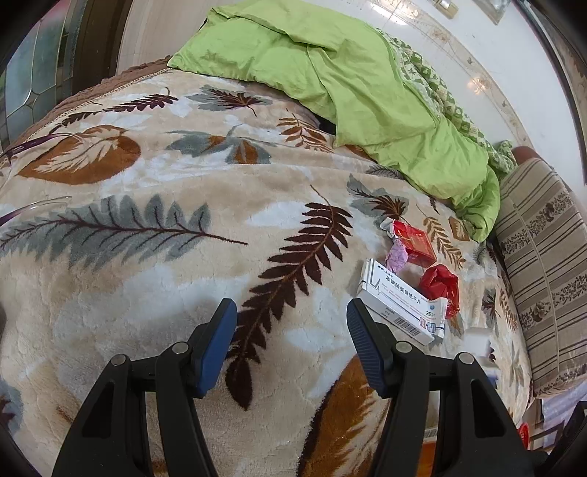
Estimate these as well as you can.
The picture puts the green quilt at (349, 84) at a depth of 36.9 centimetres.
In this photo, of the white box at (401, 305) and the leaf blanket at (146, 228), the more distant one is the white box.
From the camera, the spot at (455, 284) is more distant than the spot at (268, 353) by 9.8 centimetres.
